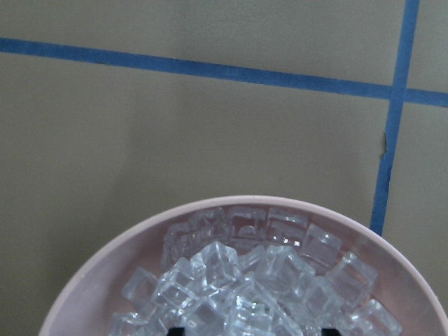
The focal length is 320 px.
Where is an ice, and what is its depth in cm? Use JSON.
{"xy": [352, 278], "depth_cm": 18.4}
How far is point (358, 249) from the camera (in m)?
0.18
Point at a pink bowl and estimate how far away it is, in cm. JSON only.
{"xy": [82, 308], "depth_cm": 17.0}
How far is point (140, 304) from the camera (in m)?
0.20
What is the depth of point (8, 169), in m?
0.23
